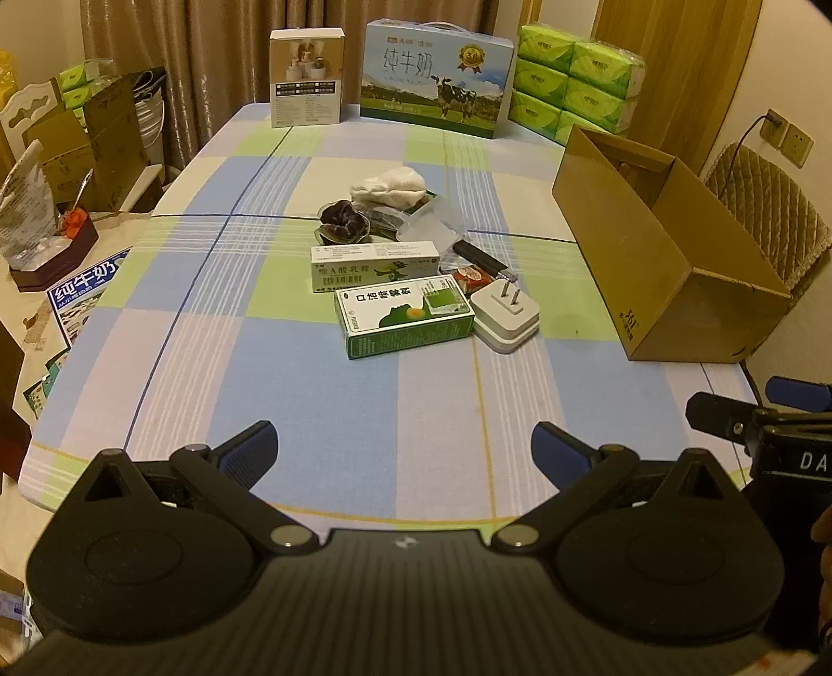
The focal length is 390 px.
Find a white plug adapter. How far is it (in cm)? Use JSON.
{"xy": [506, 320], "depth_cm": 35.2}
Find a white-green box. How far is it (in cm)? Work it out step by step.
Pixel: (375, 268)
Opposite edges: (310, 269), (439, 263)
Span in the image = √((439 - 310)² + (269 - 263)²) = 129 px
Real span ≈ 13.0 cm
Depth = focal length · real span / span in the image = 390 · 13.0 / 129 = 39.3 cm
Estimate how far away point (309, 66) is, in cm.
56.6
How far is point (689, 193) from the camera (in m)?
0.481
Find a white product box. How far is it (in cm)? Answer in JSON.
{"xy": [307, 78], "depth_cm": 58.4}
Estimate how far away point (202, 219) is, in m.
0.454
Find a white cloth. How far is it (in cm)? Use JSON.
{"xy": [388, 187], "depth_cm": 45.1}
